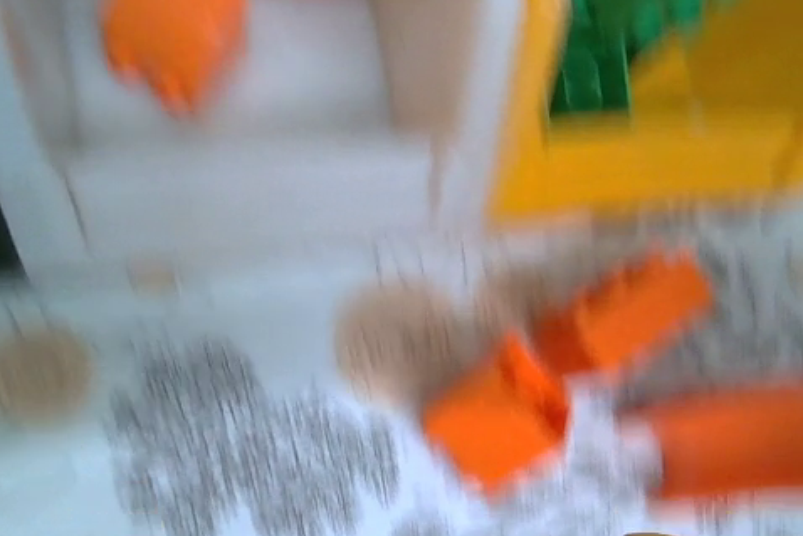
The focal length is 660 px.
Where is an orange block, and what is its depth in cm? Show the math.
Location: (647, 301)
Opposite edges: (546, 364), (701, 271)
Apparent size = sqrt((701 - 546)^2 + (364 - 271)^2) = 181 px
Real size ≈ 5.4 cm
Distance = focal length * real size / apparent size = 660 * 5.4 / 181 = 19.7 cm
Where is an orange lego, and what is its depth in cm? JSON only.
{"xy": [177, 5], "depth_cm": 17.9}
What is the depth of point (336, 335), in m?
0.204
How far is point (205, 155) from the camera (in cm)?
15.8
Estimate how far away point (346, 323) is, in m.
0.206
